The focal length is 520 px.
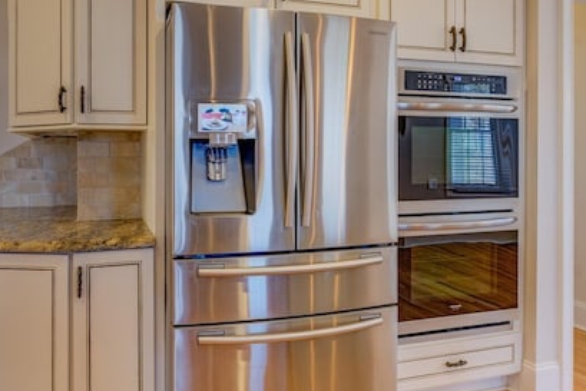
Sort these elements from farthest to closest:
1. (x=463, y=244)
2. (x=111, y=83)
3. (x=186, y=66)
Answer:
(x=463, y=244) > (x=111, y=83) > (x=186, y=66)

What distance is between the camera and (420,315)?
2497mm

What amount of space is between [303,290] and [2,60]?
7.76 feet

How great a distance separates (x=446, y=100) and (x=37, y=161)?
7.47ft

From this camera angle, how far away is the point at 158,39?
6.58 ft

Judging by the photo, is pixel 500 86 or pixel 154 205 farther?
pixel 500 86

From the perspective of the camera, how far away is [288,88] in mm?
1923

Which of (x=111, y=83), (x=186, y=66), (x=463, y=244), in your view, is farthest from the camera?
(x=463, y=244)

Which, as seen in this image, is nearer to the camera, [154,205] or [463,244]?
[154,205]

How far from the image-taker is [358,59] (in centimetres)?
204

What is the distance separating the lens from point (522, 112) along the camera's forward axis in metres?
2.75

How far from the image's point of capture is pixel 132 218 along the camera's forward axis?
247 cm

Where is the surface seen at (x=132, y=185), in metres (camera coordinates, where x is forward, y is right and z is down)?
(2.49, -0.79, -0.05)

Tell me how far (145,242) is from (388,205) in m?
0.97

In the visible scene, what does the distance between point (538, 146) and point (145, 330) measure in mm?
2078

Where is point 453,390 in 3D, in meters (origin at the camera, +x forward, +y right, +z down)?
(2.74, 0.82, 1.01)

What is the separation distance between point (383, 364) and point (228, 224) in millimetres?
870

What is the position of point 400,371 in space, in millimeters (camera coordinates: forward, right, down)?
(2479, 500, 831)

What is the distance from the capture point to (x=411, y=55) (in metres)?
2.49

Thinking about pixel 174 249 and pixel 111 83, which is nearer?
pixel 174 249

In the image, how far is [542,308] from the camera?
9.00 feet

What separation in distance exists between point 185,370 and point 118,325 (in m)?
0.32

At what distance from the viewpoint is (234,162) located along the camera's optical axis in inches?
76.9
